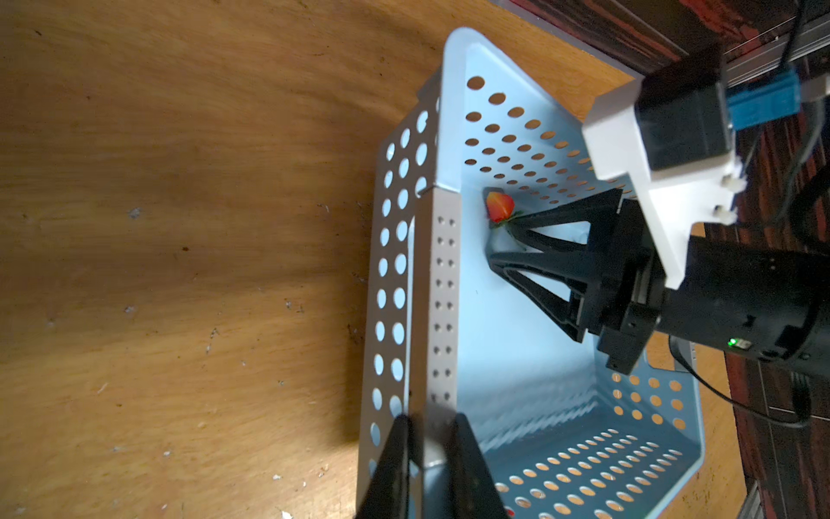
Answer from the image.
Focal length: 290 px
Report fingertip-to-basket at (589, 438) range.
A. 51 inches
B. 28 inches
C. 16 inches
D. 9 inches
D. 9 inches
